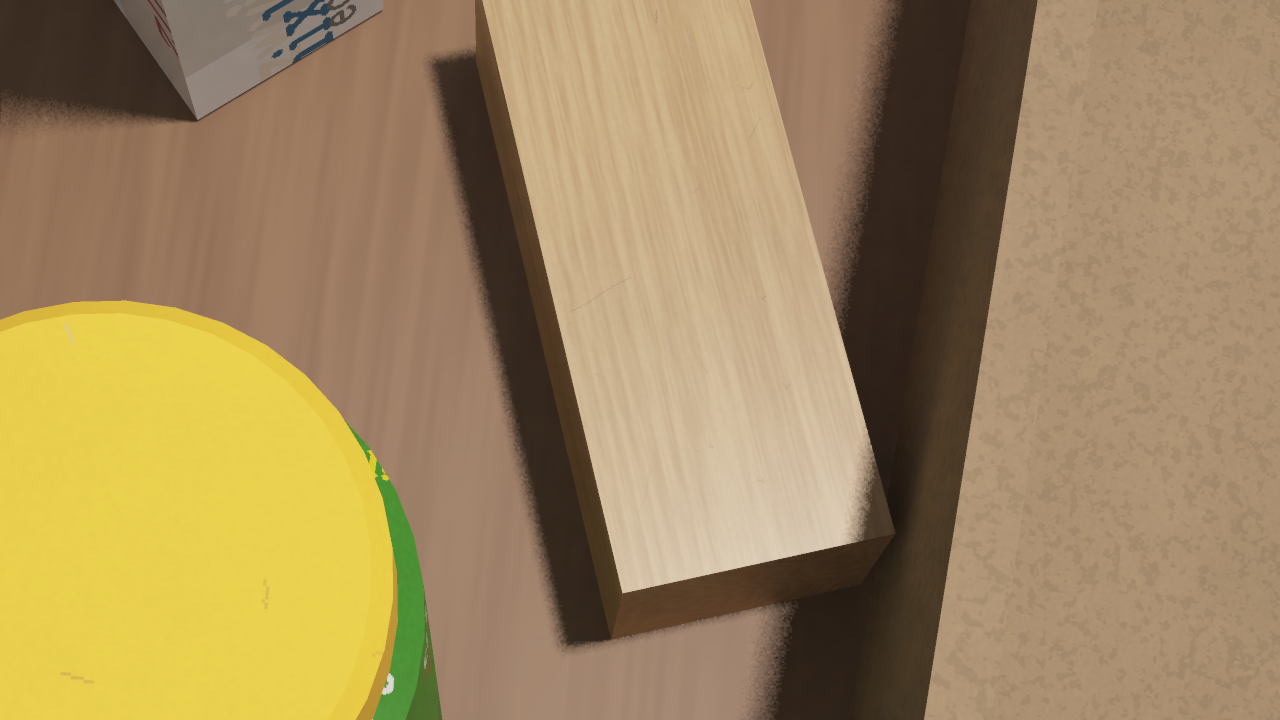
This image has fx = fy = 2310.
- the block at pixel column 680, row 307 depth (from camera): 0.335 m.
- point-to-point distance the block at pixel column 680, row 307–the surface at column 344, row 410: 0.061 m.
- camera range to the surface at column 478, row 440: 0.362 m.
